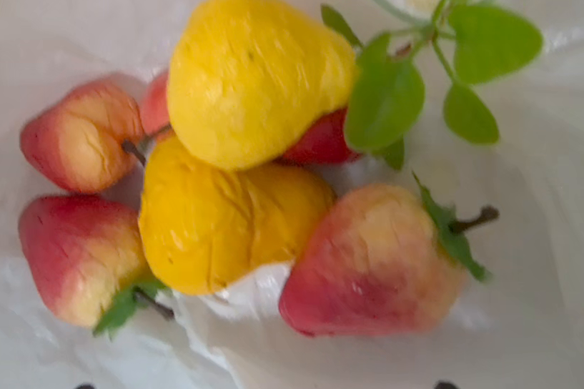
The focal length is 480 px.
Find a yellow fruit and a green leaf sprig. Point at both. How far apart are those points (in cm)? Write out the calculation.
Yellow fruit: at (260, 69), depth ≈ 14.9 cm
Green leaf sprig: at (389, 93), depth ≈ 16.6 cm
Difference across the image ≈ 4.4 cm
Depth difference = 16.6 − 14.9 = 1.7 cm
Straight-line distance = √(difference across the image² + depth difference²) = √(4.4² + 1.7²) = 4.7 cm
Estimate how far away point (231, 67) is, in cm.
14.9
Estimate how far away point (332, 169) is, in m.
0.218
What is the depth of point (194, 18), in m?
0.162
